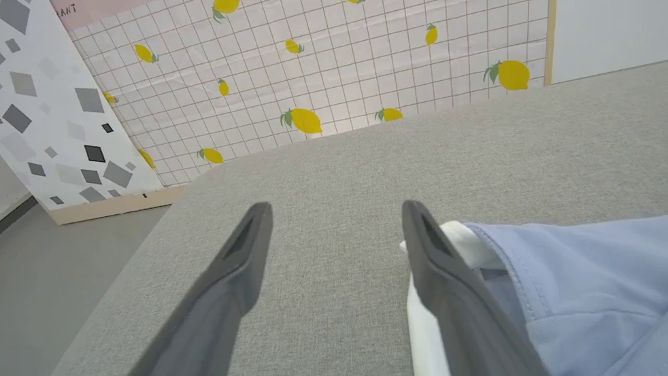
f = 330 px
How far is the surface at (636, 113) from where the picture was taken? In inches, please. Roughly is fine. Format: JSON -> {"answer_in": 12}
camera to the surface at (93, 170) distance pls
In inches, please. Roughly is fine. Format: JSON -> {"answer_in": 43}
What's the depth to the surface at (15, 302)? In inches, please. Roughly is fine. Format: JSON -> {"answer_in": 37}
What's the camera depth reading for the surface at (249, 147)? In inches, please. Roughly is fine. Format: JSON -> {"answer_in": 40}
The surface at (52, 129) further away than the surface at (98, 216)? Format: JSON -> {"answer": false}
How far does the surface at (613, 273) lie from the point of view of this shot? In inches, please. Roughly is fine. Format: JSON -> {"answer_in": 7}
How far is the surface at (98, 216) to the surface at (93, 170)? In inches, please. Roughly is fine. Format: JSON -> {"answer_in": 9}
